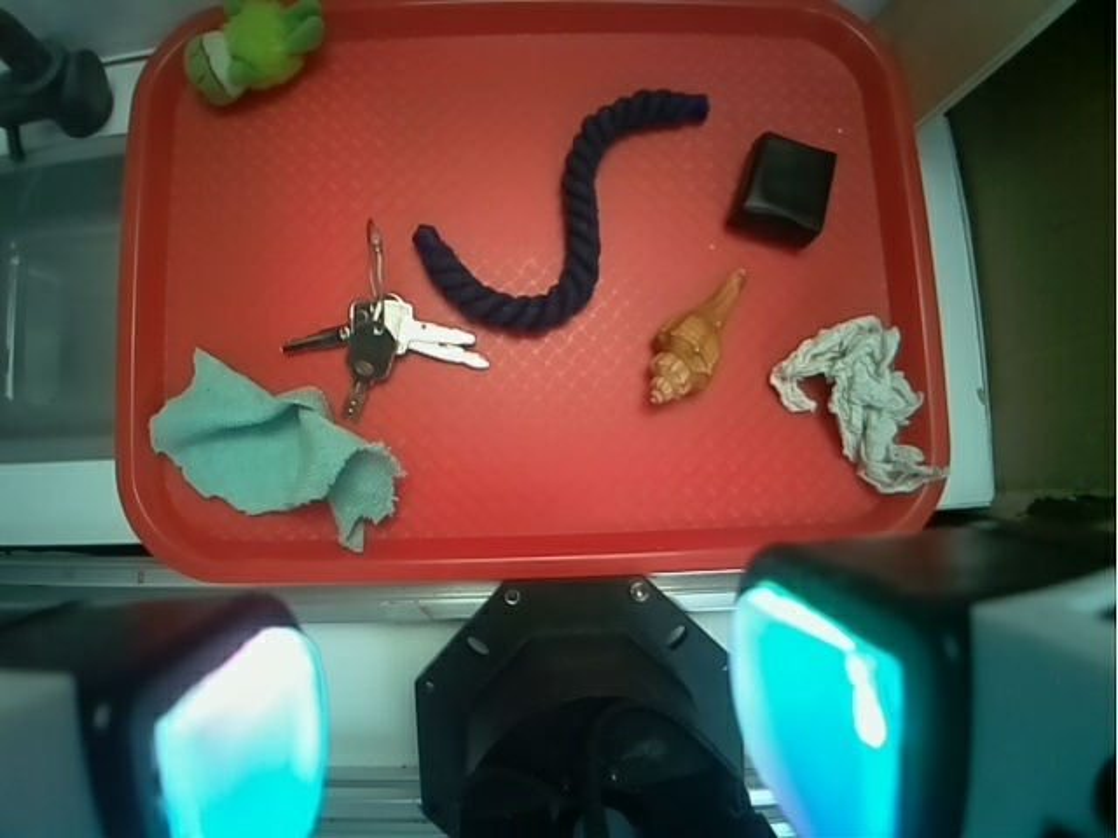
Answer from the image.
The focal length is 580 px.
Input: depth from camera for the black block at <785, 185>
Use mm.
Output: 271 millimetres.
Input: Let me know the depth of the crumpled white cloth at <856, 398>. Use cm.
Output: 27.6 centimetres.
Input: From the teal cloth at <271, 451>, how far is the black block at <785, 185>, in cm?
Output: 27.5 centimetres.
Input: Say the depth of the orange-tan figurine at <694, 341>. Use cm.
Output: 27.1 centimetres.
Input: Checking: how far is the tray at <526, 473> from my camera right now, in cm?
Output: 28.1 centimetres.
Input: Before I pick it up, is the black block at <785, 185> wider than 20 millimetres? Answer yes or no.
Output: Yes.
